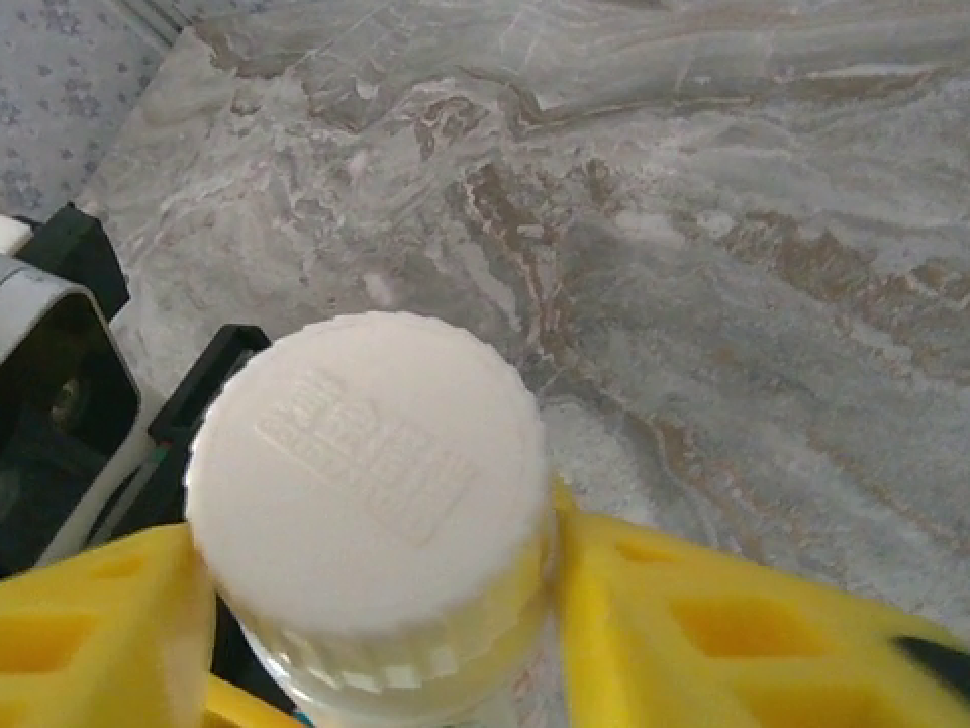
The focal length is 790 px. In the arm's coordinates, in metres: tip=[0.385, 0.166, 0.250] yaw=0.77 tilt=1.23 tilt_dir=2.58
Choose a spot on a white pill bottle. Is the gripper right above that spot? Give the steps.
White pill bottle: pixel (372, 512)
Going straight down, the gripper lands at: (381, 558)
Gap right in the image ≈ 0.008 m
Gap up in the image ≈ -0.001 m
Image right, in the arm's axes = (cos(yaw), sin(yaw)) = (cos(0.77), sin(0.77)) = (0.718, 0.696)
Image up, in the arm's axes = (-sin(yaw), cos(yaw)) = (-0.696, 0.718)
Move = gap right · image right + gap up · image up = 0.008 · (0.718, 0.696) + (-0.001) · (-0.696, 0.718) = (0.006, 0.005) m
Target = tip + move = (0.385, 0.166) + (0.006, 0.005) = (0.391, 0.171) m
Distance to move = √(0.006² + 0.005²) = 0.008 m
Lined up (within 0.02 m)? 0.008 < 0.02, so yes
